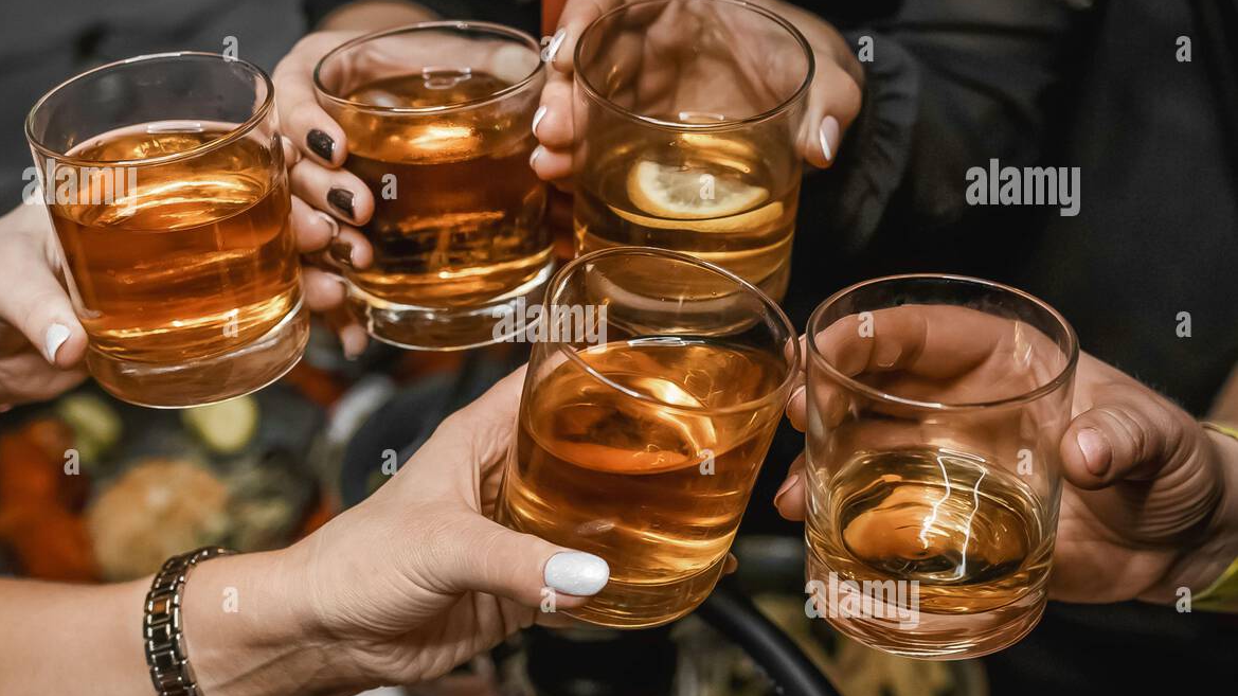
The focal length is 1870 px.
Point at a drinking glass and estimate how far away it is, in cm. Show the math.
Location: (934, 461)
Edge pixels: (926, 657), (943, 277)
Span in the image = √((943 − 926)² + (657 − 277)²) = 380 px
True span ≈ 11.1 cm
Depth = focal length × true span ÷ span in the image = 1870 × 11.1 ÷ 380 = 54.6 cm
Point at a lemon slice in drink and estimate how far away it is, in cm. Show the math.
Location: (688, 193)
Edge pixels: (627, 185), (764, 201)
Span in the image = √((764 − 627)² + (201 − 185)²) = 138 px
True span ≈ 4.2 cm
Depth = focal length × true span ÷ span in the image = 1870 × 4.2 ÷ 138 = 56.9 cm
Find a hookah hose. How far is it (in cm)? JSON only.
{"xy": [801, 688], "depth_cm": 59.3}
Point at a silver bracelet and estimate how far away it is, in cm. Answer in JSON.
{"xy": [177, 661], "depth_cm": 63.5}
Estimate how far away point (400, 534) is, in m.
0.565
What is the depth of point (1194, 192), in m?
0.825
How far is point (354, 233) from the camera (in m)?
0.613
